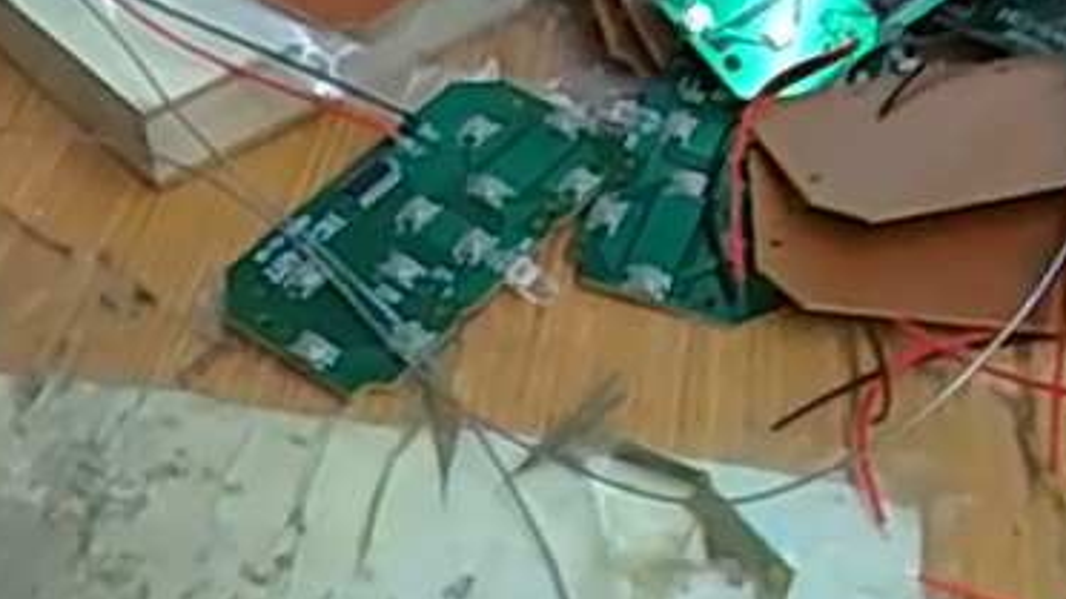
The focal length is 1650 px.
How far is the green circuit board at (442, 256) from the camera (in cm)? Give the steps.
Opposite edges: (273, 353), (567, 103)
Real size ~ 6.7 cm
Size in the image = sqrt((567 - 273)**2 + (353 - 103)**2) = 386 px
Distance = focal length * real size / size in the image = 1650 * 6.7 / 386 = 28.6 cm
